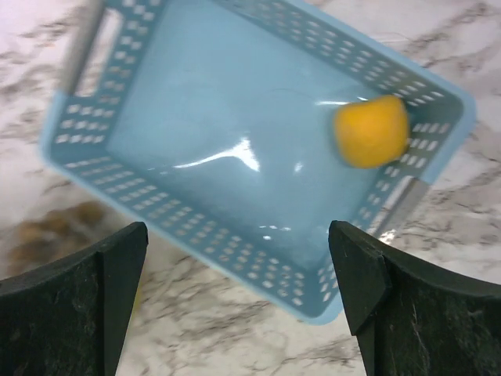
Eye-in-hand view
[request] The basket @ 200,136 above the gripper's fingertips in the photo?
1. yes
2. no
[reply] 1
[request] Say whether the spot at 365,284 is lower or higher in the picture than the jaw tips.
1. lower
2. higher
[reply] 1
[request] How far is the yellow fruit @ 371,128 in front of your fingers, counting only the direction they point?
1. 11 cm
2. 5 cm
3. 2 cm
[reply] 1
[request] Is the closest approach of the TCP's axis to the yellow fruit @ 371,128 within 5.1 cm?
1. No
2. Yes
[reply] 1
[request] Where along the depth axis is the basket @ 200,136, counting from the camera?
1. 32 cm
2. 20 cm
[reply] 1
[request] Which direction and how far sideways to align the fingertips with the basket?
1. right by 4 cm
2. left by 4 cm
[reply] 2
